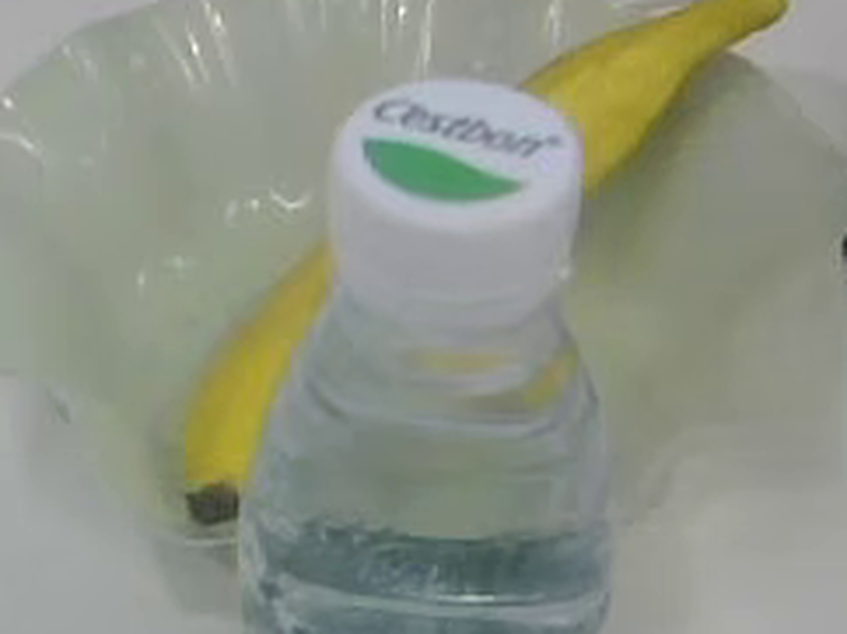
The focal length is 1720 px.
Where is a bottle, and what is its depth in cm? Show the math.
Position in the image: (425, 502)
Edges: (239, 546), (607, 546)
Size in the image = 607 − 239 = 368 px
Physical size ≈ 5.5 cm
Depth = focal length × physical size / size in the image = 1720 × 5.5 / 368 = 25.7 cm
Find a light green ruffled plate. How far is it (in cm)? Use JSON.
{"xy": [145, 176], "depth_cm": 45.3}
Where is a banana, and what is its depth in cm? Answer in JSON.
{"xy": [614, 89], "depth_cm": 43.0}
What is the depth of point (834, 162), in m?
0.414
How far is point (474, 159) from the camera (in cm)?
21.3
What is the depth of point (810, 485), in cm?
41.8
